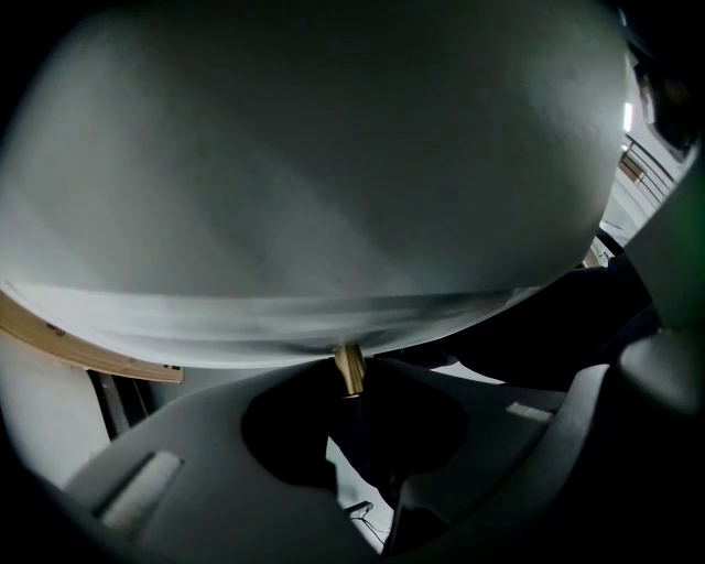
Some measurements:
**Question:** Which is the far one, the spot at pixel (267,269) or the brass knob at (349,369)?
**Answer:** The farther one is the brass knob at (349,369).

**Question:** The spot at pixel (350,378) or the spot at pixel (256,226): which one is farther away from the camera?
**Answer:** The spot at pixel (350,378), by depth.

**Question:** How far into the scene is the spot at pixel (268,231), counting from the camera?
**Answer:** Roughly 0.047m from the viewpoint.

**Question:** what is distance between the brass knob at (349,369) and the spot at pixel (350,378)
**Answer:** That's roughly 0.005m.

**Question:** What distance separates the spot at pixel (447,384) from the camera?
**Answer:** Depth: 0.059m.

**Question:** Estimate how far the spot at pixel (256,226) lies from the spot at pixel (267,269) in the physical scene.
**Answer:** roughly 0.015m

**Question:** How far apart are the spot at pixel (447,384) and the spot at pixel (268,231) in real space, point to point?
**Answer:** Roughly 0.091m.

